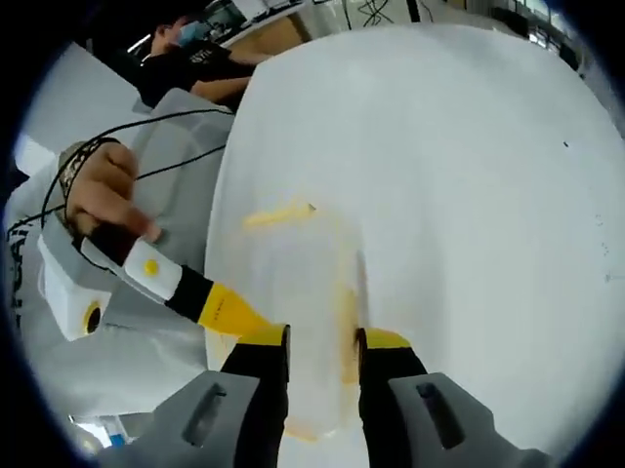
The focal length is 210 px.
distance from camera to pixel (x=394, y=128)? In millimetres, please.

That's 220 millimetres.

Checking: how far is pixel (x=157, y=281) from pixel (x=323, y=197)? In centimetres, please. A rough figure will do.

Looks like 19 centimetres.

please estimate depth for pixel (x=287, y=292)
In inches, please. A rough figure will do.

About 9 inches from the camera.

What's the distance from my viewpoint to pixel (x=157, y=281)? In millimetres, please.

The depth is 77 millimetres.

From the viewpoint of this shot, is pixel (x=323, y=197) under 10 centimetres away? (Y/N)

N.

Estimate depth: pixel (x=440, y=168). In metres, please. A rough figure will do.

Looks like 0.19 metres.

